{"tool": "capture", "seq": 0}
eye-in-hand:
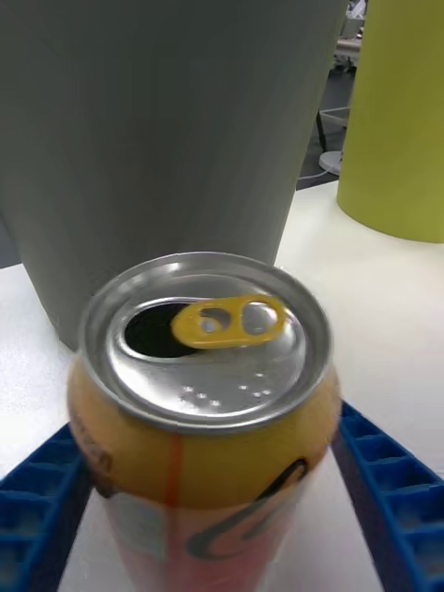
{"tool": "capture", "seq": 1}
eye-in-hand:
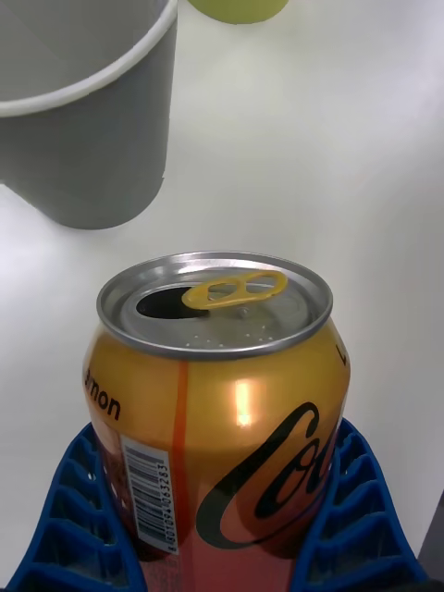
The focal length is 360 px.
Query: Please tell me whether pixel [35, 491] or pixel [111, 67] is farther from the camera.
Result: pixel [35, 491]
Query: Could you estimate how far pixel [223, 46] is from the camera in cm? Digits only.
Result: 45.1
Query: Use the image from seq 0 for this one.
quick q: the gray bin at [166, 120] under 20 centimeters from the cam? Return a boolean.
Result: True
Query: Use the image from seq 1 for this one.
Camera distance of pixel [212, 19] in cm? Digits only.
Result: 45.6
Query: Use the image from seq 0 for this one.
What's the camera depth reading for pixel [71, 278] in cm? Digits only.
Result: 18.0
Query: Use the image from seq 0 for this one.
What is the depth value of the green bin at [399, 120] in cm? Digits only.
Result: 31.5
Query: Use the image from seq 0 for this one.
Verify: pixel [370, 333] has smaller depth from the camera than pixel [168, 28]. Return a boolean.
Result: False
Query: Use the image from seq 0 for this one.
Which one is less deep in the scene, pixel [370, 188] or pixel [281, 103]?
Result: pixel [281, 103]
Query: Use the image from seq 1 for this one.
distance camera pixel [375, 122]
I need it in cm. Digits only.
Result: 44.9
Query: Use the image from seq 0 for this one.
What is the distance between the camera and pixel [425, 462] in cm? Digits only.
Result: 18.4
